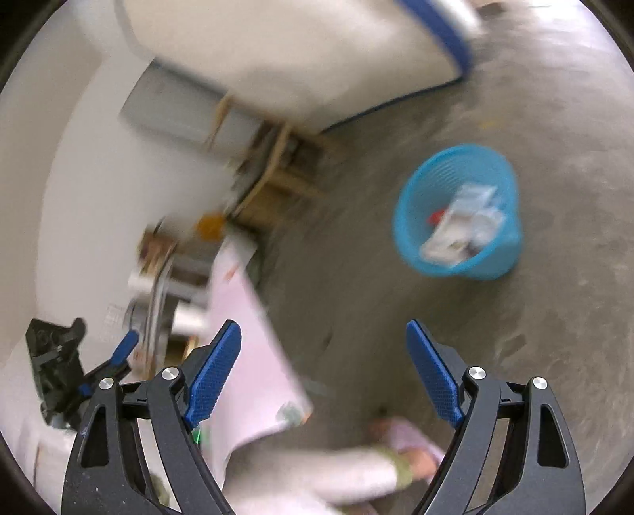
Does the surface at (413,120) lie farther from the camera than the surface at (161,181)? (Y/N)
N
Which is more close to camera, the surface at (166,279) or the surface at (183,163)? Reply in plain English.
The closer one is the surface at (166,279).
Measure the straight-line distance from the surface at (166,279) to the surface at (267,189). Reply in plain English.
Estimated: 1.02 m.
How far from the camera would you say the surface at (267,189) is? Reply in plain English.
Roughly 1.83 m.
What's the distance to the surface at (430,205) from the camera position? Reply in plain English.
Close to 0.49 m.
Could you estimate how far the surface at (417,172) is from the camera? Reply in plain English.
It's about 0.47 m away.
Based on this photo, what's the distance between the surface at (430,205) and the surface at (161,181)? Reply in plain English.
Straight line: 2.52 m.
